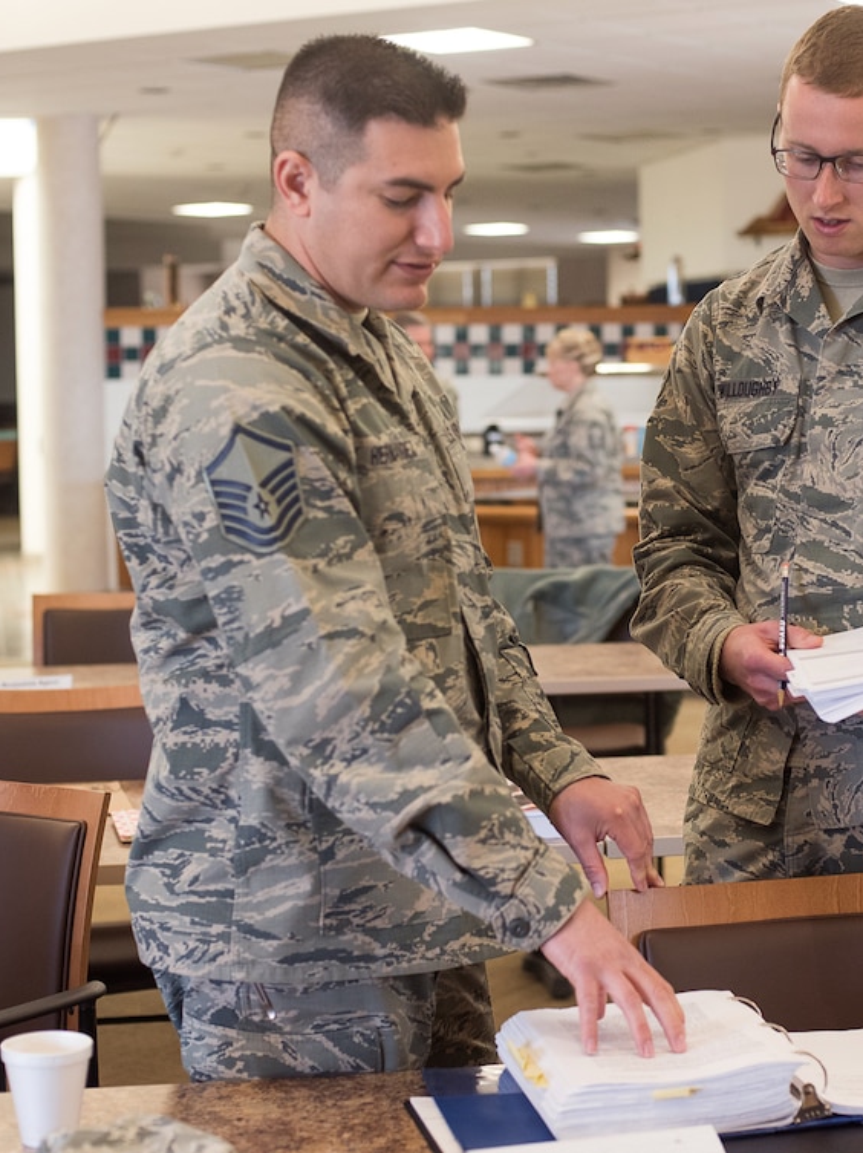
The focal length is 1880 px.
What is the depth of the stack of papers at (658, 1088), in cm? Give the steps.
Endpoints: (506, 1069), (805, 1058)
Real size ≈ 24.5 cm
Size in pixels = √((805 − 506)² + (1069 − 1058)²) = 299 px
Depth = focal length × real size / size in pixels = 1880 × 24.5 / 299 = 154.0 cm
